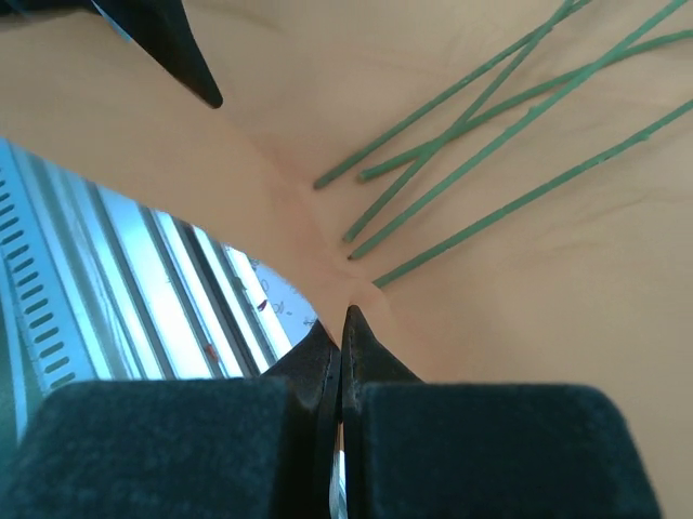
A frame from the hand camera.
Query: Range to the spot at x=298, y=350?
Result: around 0.099 m
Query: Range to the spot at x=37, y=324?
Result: around 0.287 m
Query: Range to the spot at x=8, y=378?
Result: around 0.284 m
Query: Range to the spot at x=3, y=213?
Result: around 0.307 m
